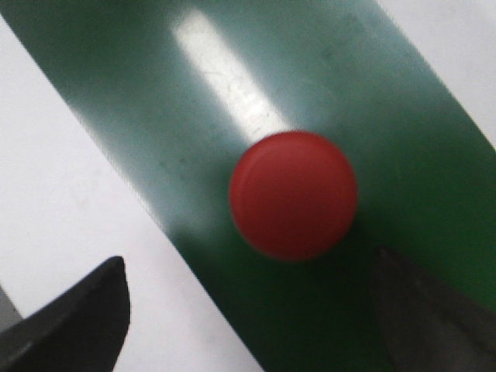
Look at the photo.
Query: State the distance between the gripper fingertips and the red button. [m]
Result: 0.03
